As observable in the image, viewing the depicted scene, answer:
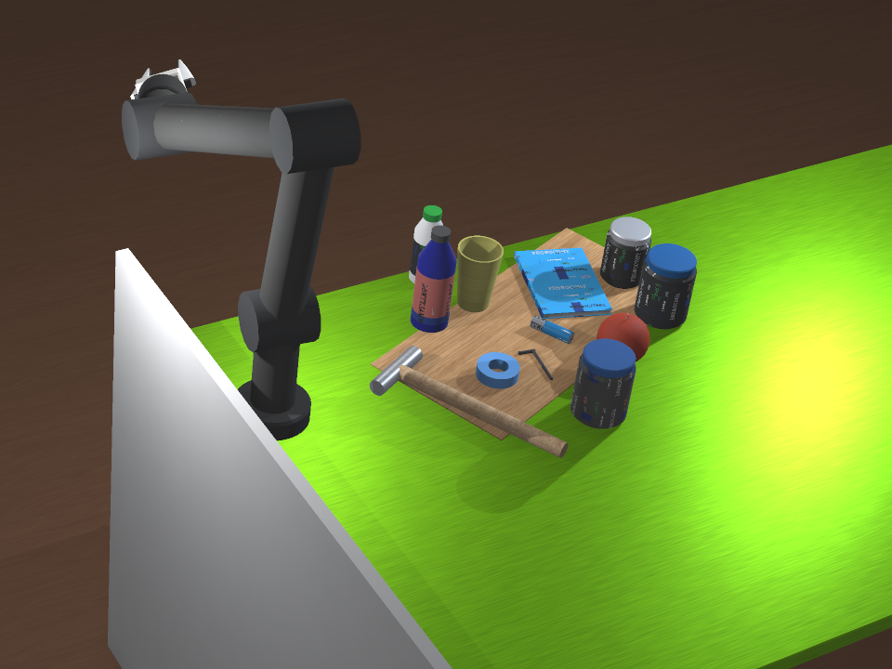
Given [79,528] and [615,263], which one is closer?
[615,263]

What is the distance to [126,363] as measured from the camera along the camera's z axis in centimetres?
321.6

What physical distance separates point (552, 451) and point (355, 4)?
2630 millimetres

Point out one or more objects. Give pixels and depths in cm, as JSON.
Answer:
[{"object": "hammer", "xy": [461, 401], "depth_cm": 319.0}, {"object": "book", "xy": [562, 283], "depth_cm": 347.7}]

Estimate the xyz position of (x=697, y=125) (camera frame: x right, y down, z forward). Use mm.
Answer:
(620, -514, 5228)

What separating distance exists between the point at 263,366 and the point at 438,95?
7.412ft

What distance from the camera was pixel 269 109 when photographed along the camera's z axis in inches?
111.94

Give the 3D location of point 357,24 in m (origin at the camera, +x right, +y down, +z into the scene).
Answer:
(-0.228, -0.795, 5.438)

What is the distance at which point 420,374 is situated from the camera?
322.3cm

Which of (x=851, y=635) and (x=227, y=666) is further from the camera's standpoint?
(x=227, y=666)

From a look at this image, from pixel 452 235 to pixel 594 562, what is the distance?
1.851m

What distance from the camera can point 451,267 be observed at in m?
3.285

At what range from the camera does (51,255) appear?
4512 mm

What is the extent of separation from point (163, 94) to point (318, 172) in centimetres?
44.8

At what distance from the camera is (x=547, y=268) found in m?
3.508

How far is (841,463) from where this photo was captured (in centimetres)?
321.1

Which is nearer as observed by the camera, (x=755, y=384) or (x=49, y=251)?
(x=755, y=384)

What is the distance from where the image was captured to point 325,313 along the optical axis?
336.3 cm
